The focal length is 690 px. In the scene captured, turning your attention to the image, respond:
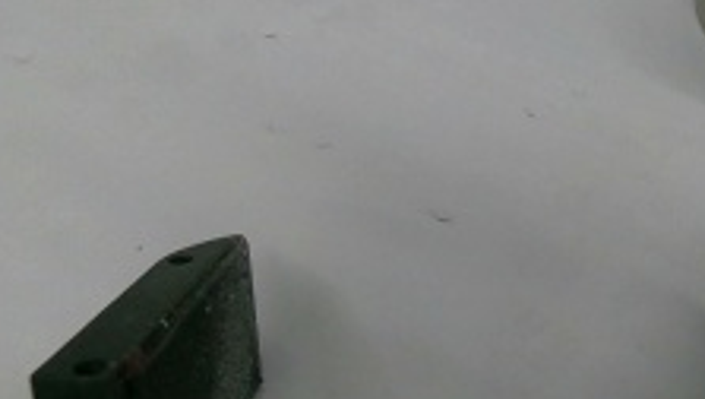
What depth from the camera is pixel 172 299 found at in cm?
7.6

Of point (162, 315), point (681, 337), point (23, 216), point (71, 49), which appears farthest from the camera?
point (71, 49)

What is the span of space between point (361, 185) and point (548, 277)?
35 millimetres

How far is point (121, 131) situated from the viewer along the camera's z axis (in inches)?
5.23

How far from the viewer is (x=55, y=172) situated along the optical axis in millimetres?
130

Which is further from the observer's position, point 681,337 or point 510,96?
point 510,96

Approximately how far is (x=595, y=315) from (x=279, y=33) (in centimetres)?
8.2

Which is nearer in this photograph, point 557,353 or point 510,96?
point 557,353

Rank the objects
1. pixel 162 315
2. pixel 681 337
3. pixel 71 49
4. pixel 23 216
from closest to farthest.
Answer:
pixel 162 315
pixel 681 337
pixel 23 216
pixel 71 49

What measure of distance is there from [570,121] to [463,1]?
0.118ft

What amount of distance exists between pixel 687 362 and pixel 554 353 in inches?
0.79

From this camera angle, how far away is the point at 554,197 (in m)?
0.113

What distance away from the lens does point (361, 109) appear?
0.128 meters

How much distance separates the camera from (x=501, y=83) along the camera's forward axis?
128 mm

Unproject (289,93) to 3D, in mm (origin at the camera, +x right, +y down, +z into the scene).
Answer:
(-11, -19, 133)

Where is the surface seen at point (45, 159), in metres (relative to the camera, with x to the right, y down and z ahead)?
(-0.054, -0.007, 0.132)

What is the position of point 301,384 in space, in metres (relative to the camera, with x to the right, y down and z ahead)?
(-0.007, 0.028, 0.102)

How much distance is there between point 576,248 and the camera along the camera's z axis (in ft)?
0.354

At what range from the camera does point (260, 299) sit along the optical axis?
4.36 inches

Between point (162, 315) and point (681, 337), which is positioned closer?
point (162, 315)

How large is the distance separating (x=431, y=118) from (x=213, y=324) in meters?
0.061

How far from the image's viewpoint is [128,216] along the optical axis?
0.402 feet
